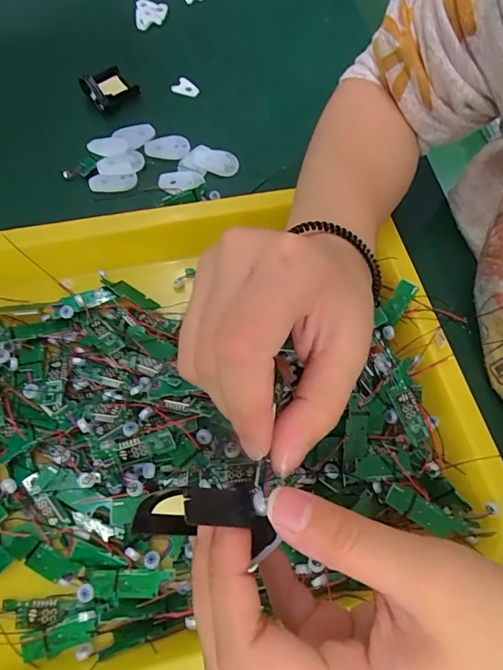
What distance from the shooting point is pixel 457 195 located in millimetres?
314

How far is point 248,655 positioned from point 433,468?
162 millimetres

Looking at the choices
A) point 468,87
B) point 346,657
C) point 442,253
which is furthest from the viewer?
point 442,253

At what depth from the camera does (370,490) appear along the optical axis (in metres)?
0.23

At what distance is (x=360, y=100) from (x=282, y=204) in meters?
0.08

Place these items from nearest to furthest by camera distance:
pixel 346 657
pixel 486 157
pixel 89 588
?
pixel 346 657, pixel 89 588, pixel 486 157

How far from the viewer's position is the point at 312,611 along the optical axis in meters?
0.17

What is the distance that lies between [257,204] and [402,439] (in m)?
0.18

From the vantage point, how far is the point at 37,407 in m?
0.25

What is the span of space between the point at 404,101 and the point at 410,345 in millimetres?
148

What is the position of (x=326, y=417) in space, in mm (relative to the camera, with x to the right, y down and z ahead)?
(26, 29, 152)

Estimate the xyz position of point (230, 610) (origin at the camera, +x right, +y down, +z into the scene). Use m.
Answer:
(-0.006, 0.078, 0.124)

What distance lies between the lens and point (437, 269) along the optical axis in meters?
0.33

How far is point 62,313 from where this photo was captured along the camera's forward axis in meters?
0.27

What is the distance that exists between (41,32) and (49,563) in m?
0.46

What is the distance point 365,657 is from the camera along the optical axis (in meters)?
0.12

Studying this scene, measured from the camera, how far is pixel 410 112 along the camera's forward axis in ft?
0.88

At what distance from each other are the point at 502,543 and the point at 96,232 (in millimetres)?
294

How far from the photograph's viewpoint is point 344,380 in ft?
0.52

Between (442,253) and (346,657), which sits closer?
(346,657)

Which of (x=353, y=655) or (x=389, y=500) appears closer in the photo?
(x=353, y=655)

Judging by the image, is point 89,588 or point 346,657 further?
point 89,588

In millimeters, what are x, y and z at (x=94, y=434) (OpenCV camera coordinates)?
(-86, 54, 239)
